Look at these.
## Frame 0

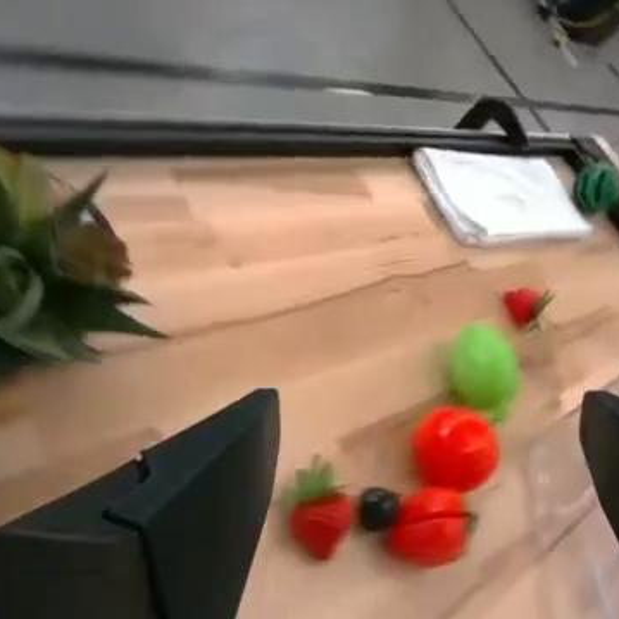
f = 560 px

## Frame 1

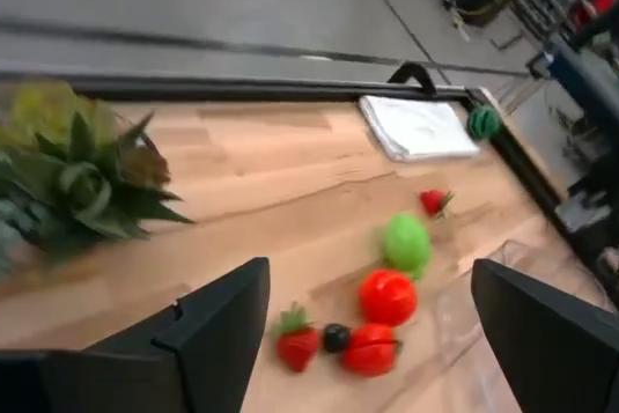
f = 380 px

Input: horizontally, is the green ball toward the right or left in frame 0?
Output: Right
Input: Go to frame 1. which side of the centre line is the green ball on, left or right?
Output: Right
